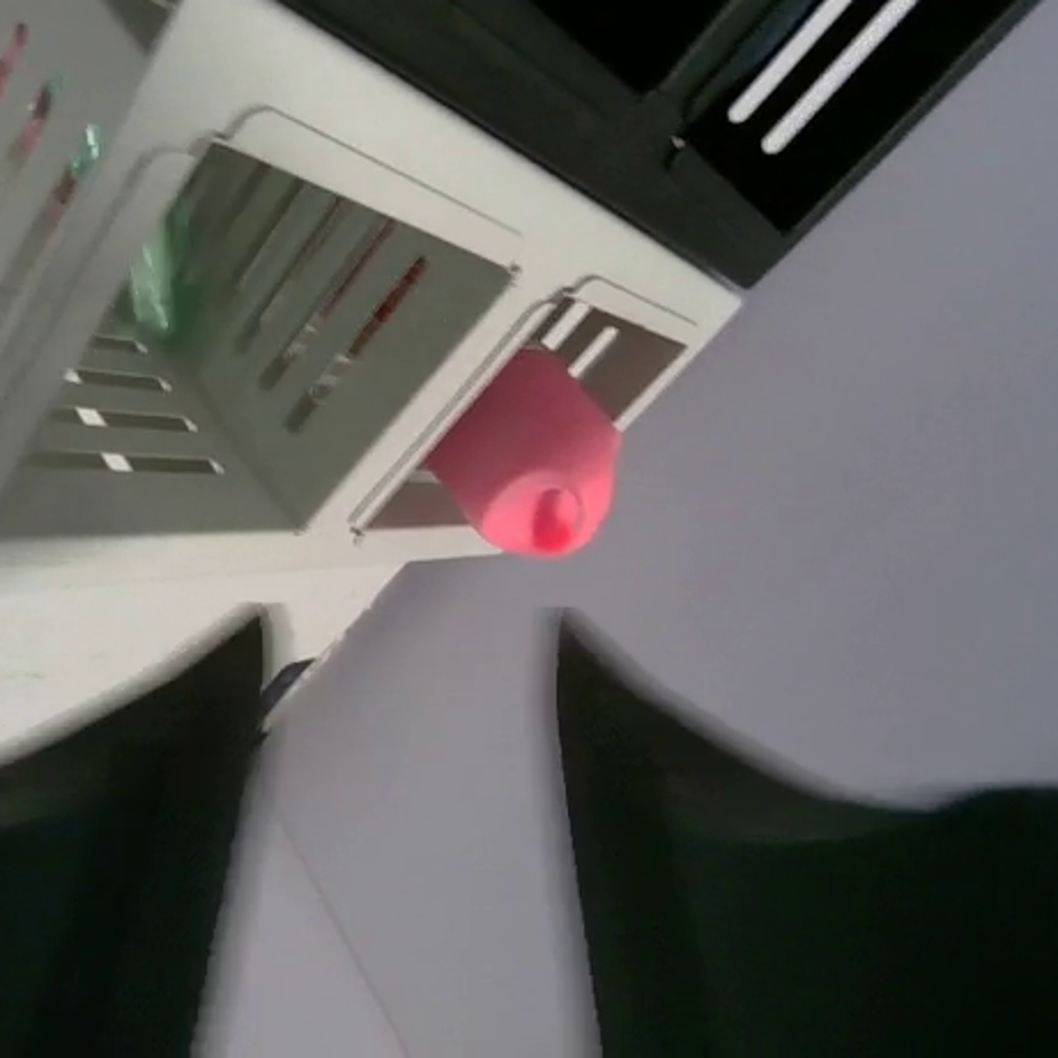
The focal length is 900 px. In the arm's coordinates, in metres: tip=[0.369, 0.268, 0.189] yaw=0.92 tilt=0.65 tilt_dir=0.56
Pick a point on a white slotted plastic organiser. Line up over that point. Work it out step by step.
White slotted plastic organiser: pixel (378, 251)
Where the gripper would land: (278, 437)
Gap right in the image ~ 0.038 m
Gap up in the image ~ 0.003 m
Image right, in the arm's axes = (cos(yaw), sin(yaw)) = (cos(0.92), sin(0.92)) = (0.606, 0.796)
Image up, in the arm's axes = (-sin(yaw), cos(yaw)) = (-0.796, 0.606)
Move = gap right * image right + gap up * image up = 0.038 * (0.606, 0.796) + 0.003 * (-0.796, 0.606) = (0.021, 0.032) m
Target = tip + move = (0.369, 0.268) + (0.021, 0.032) = (0.390, 0.300) m
Length of the move = sqrt(0.021**2 + 0.032**2) = 0.038 m
Lined up before the move (within 0.02 m)? 0.038 >= 0.02, so no
